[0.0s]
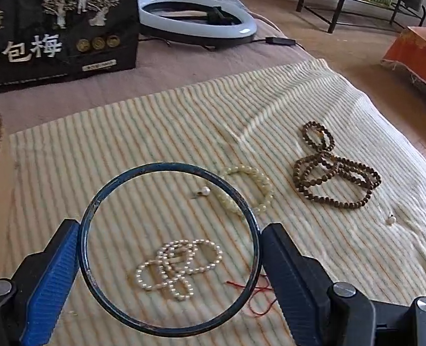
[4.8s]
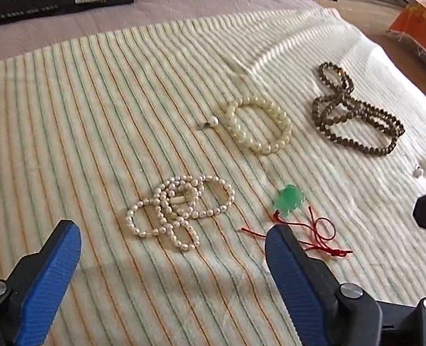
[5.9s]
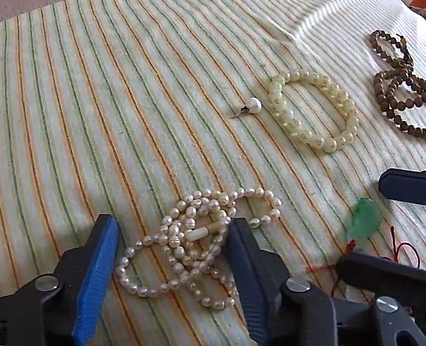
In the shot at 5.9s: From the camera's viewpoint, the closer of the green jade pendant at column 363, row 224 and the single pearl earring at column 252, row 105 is the green jade pendant.
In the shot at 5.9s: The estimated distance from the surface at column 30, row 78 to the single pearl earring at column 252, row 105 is 125 millimeters.
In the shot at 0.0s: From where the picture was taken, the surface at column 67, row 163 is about 277 millimeters away.
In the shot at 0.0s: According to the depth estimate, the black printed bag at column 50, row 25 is 313 millimeters from the camera.
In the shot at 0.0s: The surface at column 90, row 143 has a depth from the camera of 300 millimeters.
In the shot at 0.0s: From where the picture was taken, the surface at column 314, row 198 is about 315 millimeters away.
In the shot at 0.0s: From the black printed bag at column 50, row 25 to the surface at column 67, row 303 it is 317 millimeters.
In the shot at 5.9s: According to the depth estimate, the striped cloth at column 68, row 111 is 141 millimeters from the camera.
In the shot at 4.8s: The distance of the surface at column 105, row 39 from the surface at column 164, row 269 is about 229 millimeters.
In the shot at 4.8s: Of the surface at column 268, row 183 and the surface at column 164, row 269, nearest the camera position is the surface at column 164, row 269.
